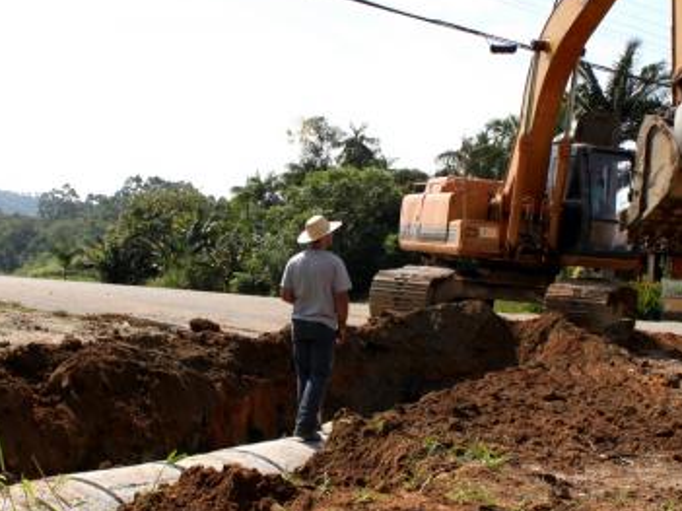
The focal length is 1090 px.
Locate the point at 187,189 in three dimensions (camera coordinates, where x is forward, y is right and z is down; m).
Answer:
(46.09, -6.47, -2.78)

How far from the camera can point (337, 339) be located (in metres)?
8.02

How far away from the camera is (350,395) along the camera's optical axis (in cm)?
1070

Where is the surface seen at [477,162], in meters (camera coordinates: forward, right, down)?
(39.56, 4.95, -3.39)

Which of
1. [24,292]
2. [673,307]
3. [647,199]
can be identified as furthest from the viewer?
[673,307]

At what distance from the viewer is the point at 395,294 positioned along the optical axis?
587 inches

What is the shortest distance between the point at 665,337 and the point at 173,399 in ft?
33.5

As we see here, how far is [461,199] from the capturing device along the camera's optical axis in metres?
14.4

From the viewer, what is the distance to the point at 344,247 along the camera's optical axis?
36.0 meters

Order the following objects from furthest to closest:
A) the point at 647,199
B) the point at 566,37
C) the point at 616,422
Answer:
the point at 566,37 → the point at 647,199 → the point at 616,422

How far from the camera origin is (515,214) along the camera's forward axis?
1397cm

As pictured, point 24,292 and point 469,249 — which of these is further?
point 24,292

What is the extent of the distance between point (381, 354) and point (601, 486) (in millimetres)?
5285

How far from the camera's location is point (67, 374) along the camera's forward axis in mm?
8103

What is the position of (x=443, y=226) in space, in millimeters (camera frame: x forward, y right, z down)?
(14571, 1381, -389)

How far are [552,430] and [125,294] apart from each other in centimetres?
1563

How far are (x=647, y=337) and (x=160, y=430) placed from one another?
882cm

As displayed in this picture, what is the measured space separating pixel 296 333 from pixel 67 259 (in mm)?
39025

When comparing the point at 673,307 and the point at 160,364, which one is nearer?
the point at 160,364

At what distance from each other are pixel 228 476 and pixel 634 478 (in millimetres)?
2560

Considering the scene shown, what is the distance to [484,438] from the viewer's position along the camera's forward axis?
7.20m

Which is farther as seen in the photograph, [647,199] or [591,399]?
[647,199]

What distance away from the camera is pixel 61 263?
4583 centimetres
